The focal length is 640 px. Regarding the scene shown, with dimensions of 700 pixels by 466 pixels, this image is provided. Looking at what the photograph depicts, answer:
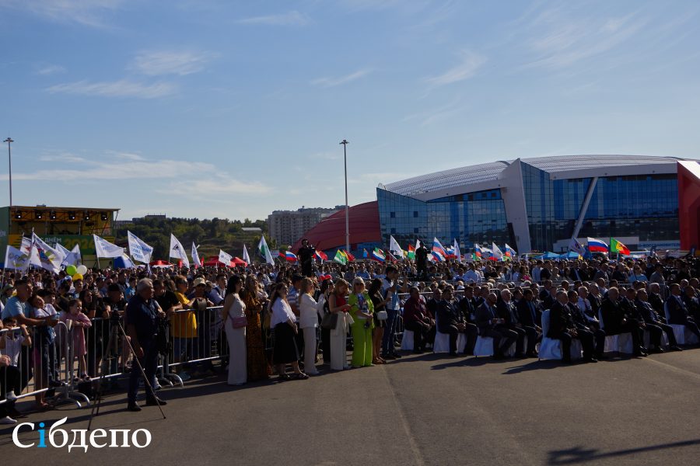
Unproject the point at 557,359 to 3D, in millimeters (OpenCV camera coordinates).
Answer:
(3998, 2438, 12344)

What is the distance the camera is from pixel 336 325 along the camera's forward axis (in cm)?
1157

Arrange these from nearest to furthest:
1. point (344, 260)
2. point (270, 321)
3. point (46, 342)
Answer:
point (46, 342), point (270, 321), point (344, 260)

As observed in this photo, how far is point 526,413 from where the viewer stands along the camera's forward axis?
7734 mm

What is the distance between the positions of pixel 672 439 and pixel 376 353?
6.61 meters

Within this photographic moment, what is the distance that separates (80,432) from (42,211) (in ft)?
152

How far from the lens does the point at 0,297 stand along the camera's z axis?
46.7 feet

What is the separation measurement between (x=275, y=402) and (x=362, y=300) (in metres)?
3.68

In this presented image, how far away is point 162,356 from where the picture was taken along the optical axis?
33.3 feet

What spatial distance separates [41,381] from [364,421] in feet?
14.6

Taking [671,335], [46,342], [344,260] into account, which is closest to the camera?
[46,342]

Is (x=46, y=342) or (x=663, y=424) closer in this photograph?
(x=663, y=424)

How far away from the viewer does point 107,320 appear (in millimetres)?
10016

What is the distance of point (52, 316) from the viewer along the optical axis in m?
9.24

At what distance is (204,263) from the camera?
42.0 meters

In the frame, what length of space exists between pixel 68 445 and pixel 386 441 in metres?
3.44

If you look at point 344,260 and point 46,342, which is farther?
point 344,260

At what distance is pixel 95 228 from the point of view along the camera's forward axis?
52.1m

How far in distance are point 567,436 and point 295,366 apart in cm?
511

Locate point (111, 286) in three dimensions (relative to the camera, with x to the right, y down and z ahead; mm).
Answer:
(-3353, 760, 9000)

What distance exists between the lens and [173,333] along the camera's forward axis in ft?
35.4

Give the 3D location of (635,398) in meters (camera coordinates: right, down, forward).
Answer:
(3.82, 2.21, 8.56)

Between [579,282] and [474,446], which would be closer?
[474,446]
